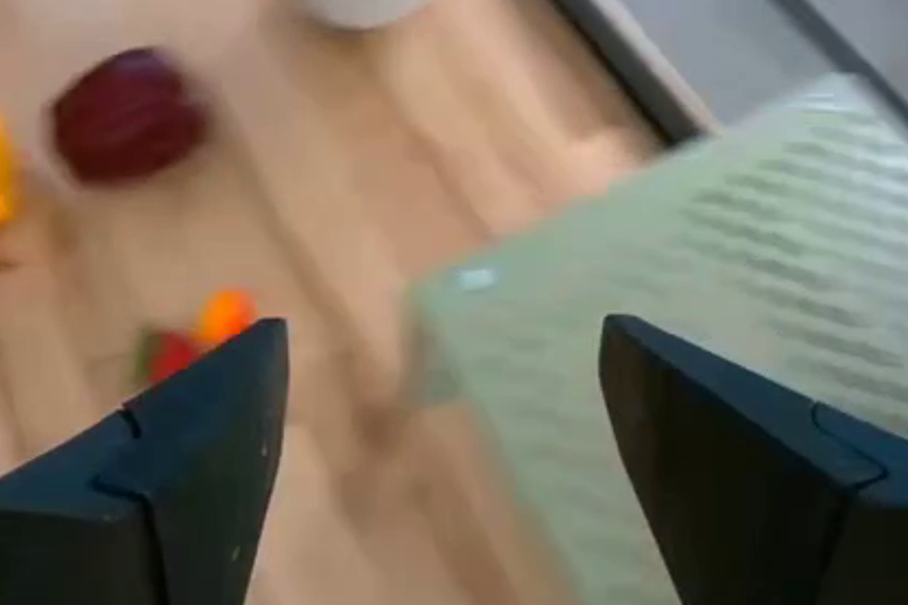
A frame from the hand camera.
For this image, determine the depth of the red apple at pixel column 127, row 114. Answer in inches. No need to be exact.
It's 15 in away.
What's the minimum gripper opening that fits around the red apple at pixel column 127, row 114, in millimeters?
About 77 mm.
